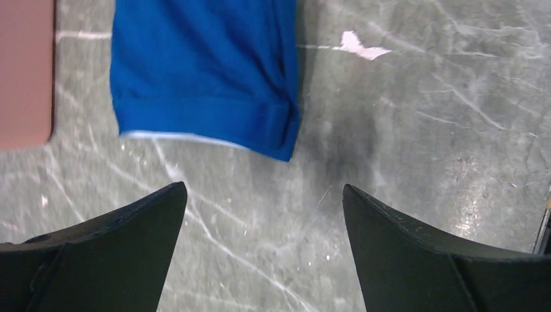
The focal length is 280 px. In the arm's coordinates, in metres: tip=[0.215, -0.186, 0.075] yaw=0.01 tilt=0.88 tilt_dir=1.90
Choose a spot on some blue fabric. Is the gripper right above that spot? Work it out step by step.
Blue fabric: pixel (205, 71)
Where the gripper would land: (297, 175)
Error right in the image ≈ -0.069 m
Error up in the image ≈ 0.079 m
Image right, in the arm's axes = (cos(yaw), sin(yaw)) = (cos(0.01), sin(0.01)) = (1.000, 0.010)
Image up, in the arm's axes = (-sin(yaw), cos(yaw)) = (-0.010, 1.000)
Move = error right × image right + error up × image up = -0.069 × (1.000, 0.010) + 0.079 × (-0.010, 1.000) = (-0.070, 0.078) m
Target = tip + move = (0.215, -0.186) + (-0.070, 0.078) = (0.145, -0.108) m
Length of the move = √((-0.070)² + 0.078²) = 0.105 m
Lined up (within 0.02 m)? 0.105 ≥ 0.02, so no
